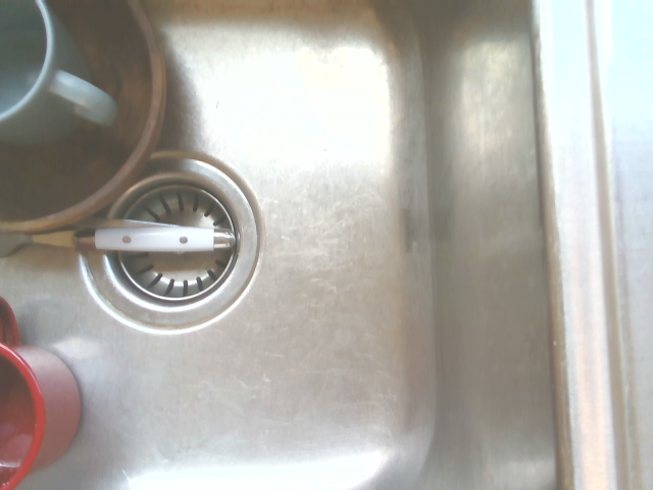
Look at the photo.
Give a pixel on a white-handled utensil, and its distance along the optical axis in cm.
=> <154, 240>, 40.7 cm
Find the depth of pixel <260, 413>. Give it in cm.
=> Roughly 41.3 cm from the viewpoint.
